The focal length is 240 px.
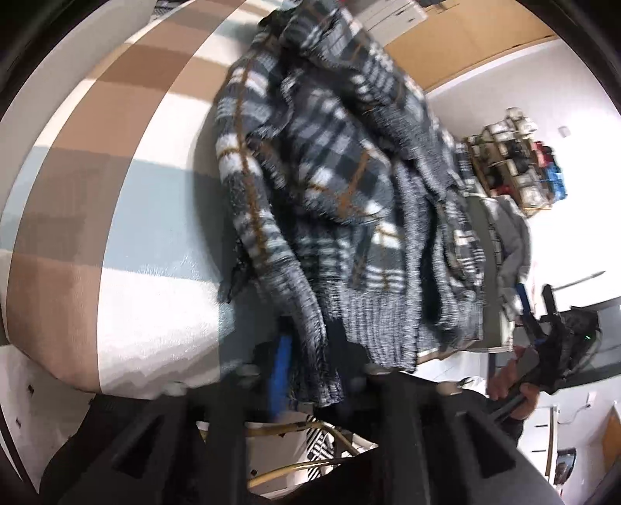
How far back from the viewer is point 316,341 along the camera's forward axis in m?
0.099

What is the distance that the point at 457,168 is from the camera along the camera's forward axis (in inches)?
16.62

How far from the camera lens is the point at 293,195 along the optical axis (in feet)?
0.465

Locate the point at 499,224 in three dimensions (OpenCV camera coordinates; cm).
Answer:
(44.8, -9.8, 43.6)

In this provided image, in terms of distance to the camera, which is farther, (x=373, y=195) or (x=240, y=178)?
(x=373, y=195)

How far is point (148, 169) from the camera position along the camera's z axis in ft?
0.345

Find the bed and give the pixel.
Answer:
[97, 233]

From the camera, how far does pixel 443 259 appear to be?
271 millimetres

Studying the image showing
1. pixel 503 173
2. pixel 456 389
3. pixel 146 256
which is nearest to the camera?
pixel 456 389

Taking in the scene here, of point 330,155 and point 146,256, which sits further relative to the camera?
point 330,155

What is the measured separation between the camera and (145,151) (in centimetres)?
10.4

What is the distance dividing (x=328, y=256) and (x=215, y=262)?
0.215 ft

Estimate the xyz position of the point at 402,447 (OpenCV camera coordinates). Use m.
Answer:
(0.022, 0.044, 0.043)

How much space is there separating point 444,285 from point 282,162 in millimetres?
225

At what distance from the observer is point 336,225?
15.2cm

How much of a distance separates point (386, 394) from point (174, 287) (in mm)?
107

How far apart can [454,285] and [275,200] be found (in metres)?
0.254

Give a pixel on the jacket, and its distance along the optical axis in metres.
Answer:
(330, 175), 0.143 metres

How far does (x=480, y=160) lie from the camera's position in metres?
1.165
